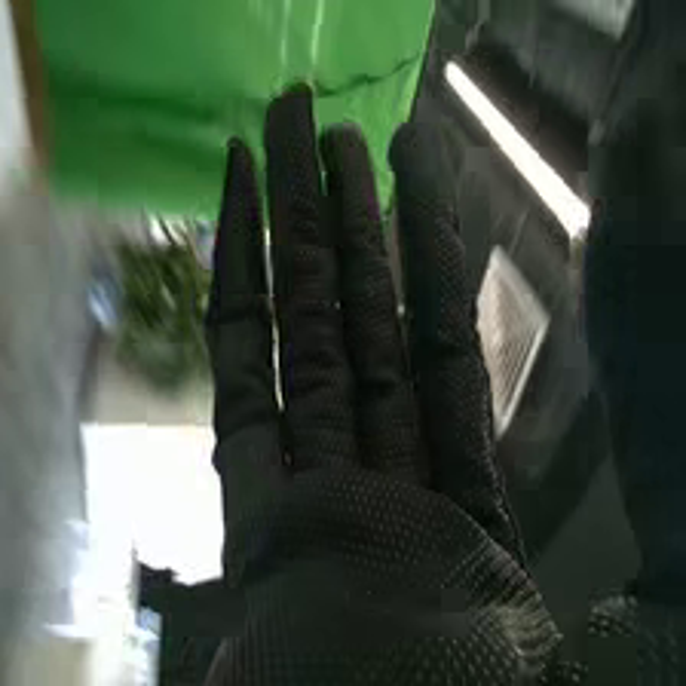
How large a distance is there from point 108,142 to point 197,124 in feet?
0.77

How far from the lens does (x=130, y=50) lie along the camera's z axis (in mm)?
901

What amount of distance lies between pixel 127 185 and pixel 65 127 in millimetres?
160

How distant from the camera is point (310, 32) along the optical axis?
1.04 meters

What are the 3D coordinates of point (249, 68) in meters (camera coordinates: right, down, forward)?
(-0.285, -0.450, 1.014)

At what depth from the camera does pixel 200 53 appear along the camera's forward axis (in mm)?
956

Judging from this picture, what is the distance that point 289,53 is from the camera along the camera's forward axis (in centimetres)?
103.6

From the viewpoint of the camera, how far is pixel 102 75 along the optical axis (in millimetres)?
903

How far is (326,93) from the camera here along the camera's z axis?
1.09m

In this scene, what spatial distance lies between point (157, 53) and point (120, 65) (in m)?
0.09

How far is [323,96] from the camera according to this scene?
1.09 metres

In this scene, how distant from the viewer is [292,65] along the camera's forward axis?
1.05 m

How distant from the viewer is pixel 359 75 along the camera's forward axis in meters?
1.10

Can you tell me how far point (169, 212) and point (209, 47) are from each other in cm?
28.9

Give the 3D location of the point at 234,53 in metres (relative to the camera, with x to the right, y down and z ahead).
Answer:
(-0.321, -0.464, 0.988)

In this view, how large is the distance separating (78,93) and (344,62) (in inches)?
28.88

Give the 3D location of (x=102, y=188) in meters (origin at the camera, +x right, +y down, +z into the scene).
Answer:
(-0.683, -0.241, 0.962)
